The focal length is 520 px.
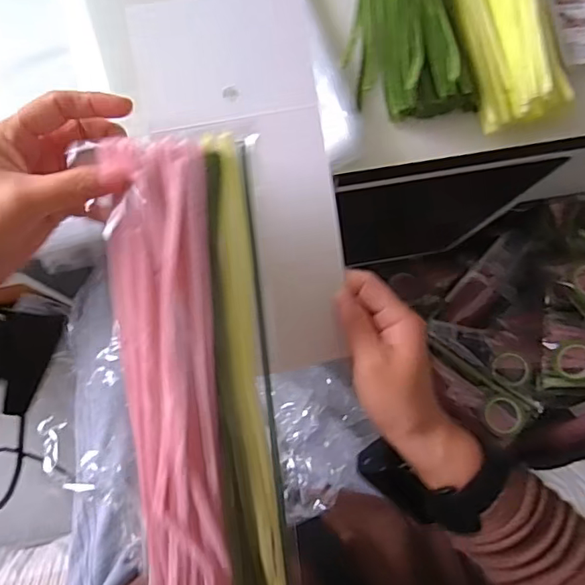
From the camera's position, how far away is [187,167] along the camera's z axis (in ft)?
0.89

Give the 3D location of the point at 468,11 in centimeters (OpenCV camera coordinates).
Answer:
(15.5, -25.1, 47.2)

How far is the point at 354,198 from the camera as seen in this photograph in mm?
1123

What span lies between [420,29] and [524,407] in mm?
559

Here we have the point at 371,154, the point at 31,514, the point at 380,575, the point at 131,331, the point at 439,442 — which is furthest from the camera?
the point at 31,514

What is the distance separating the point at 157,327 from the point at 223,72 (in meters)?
0.27

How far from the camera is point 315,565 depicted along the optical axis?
0.38 m

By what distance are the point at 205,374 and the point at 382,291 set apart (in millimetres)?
128

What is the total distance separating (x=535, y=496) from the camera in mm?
348

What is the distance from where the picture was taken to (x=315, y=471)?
18.94 inches

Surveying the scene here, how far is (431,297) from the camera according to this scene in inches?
38.84

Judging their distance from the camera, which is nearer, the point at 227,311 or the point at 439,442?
the point at 227,311

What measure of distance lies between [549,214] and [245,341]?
715 millimetres

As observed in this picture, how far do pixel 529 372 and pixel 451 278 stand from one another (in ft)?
0.80

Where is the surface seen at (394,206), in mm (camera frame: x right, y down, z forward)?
(210, -183, 1115)

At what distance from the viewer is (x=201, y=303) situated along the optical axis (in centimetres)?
28.5

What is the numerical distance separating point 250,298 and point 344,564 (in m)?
0.23

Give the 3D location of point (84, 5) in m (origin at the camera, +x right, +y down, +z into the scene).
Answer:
(-0.185, -0.254, 0.445)

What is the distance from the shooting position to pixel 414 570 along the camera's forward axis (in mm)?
415

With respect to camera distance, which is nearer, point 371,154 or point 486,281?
point 371,154

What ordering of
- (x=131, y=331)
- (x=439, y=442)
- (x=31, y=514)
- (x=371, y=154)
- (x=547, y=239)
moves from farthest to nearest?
(x=547, y=239) > (x=31, y=514) > (x=371, y=154) > (x=439, y=442) > (x=131, y=331)

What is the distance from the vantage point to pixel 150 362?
291mm

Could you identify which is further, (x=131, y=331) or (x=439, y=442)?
(x=439, y=442)
